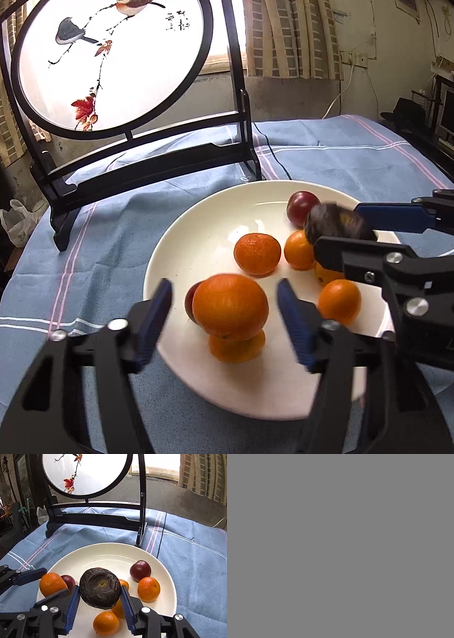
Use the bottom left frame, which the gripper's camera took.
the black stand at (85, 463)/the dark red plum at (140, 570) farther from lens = the black stand
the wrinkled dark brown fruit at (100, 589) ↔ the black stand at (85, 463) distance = 318 mm
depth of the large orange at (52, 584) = 129 mm
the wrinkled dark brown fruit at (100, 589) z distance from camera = 103 mm
